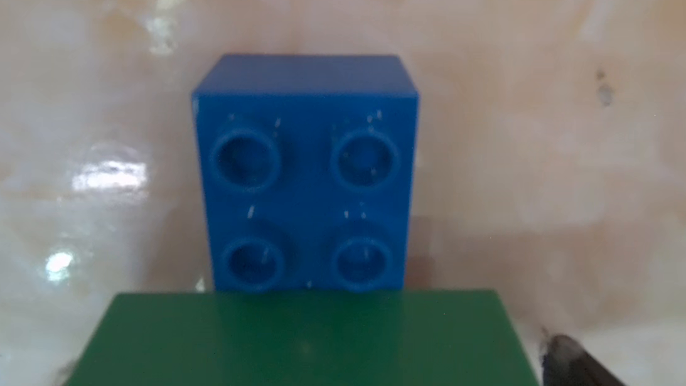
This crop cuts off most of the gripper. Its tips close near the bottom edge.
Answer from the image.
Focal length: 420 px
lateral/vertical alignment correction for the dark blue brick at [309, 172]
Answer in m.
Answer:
0.004 metres left, 0.052 metres up.
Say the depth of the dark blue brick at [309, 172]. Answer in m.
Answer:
About 0.067 metres.
